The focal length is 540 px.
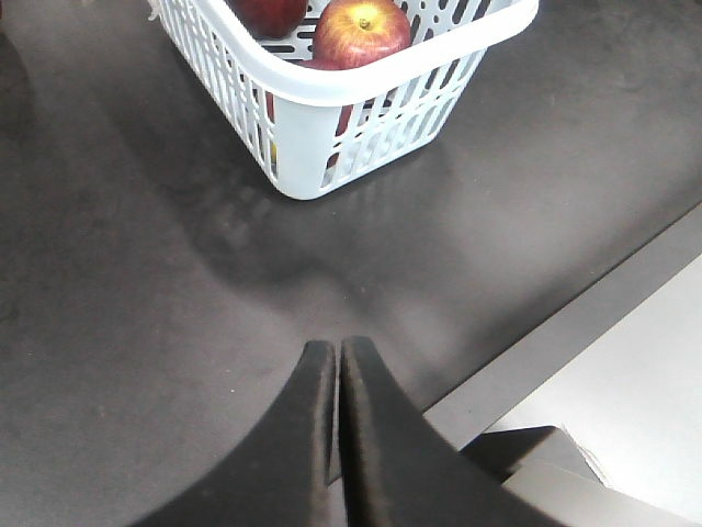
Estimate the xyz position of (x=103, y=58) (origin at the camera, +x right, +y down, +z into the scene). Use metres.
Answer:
(-0.197, -0.148, 0.446)

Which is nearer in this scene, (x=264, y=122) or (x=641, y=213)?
(x=264, y=122)

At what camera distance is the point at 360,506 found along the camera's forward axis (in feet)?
0.24

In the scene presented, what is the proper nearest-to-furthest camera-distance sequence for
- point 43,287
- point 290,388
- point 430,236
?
point 290,388 < point 43,287 < point 430,236

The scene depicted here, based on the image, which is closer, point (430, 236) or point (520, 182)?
point (430, 236)

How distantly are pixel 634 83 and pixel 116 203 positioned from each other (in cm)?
45.7

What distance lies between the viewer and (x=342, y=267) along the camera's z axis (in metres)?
0.38

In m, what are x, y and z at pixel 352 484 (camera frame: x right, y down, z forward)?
(0.001, 0.039, 0.088)

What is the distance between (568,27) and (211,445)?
48.8 cm

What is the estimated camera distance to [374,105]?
1.051 ft

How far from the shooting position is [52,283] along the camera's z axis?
0.35m

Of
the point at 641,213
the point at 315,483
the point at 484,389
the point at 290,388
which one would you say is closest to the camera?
the point at 315,483

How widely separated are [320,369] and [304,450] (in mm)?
25

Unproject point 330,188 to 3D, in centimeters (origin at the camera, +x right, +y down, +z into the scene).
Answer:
(-1.0, -3.7, 38.6)

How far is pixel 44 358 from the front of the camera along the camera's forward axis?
32.5cm

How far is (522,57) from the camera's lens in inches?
19.86

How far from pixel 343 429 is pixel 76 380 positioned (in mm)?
273

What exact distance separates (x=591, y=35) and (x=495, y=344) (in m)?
0.34

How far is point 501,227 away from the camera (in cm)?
40.9

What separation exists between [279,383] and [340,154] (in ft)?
0.49

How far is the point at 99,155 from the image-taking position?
15.73 inches

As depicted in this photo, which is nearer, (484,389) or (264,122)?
(484,389)

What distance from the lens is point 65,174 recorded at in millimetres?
389
